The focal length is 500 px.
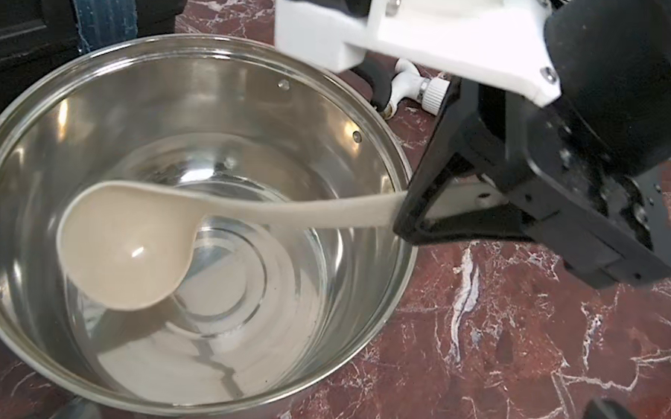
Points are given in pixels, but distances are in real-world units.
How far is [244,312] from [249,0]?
1.320 feet

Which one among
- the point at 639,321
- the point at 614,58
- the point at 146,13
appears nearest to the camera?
the point at 614,58

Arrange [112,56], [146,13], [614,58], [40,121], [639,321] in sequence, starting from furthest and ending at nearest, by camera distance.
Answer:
[639,321] > [146,13] > [112,56] > [40,121] > [614,58]

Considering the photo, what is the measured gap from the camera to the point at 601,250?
149 millimetres

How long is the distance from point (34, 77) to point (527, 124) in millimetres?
382

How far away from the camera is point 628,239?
0.473 ft

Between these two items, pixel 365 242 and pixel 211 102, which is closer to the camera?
pixel 365 242

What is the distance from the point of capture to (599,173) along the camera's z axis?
0.149 meters

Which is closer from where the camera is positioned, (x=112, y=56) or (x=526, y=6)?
(x=526, y=6)

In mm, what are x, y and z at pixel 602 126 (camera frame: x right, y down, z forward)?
(80, -24, 146)

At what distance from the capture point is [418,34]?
0.481 ft

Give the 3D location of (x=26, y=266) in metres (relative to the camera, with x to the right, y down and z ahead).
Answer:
(-0.190, 0.031, 0.315)

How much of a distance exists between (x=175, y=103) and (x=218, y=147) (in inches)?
1.97

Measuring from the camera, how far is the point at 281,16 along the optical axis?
0.154 metres

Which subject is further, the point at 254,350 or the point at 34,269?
the point at 254,350

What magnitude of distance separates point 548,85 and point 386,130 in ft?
0.705

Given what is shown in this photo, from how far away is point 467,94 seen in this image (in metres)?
0.169

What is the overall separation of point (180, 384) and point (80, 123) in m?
0.179

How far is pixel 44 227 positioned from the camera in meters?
0.333

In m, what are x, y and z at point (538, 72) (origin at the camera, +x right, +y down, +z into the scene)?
(0.059, -0.038, 0.142)

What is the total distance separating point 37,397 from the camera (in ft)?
1.085

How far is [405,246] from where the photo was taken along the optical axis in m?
0.306

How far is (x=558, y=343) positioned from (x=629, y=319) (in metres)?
0.086
